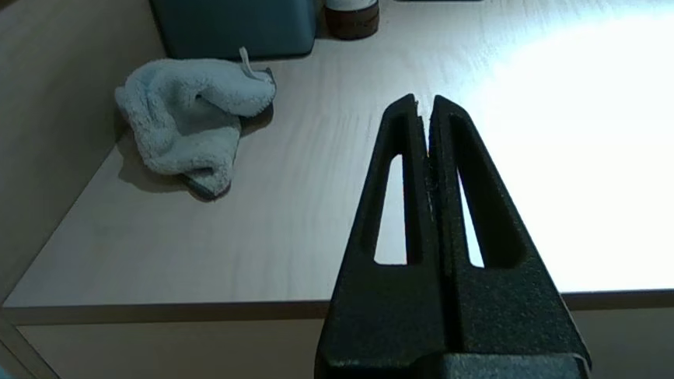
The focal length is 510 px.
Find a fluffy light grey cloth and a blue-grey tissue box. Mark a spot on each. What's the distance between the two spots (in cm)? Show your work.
Fluffy light grey cloth: pixel (185, 97), depth ~ 41.1 cm
Blue-grey tissue box: pixel (233, 0), depth ~ 51.8 cm
Gap across the image ~ 10.7 cm
Depth gap = 51.8 - 41.1 = 10.7 cm
Straight-line distance = sqrt(gap across the image**2 + depth gap**2) = sqrt(10.7**2 + 10.7**2) = 15.1 cm
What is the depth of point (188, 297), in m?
0.32
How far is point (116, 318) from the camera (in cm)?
32.4
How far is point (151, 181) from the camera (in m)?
0.41
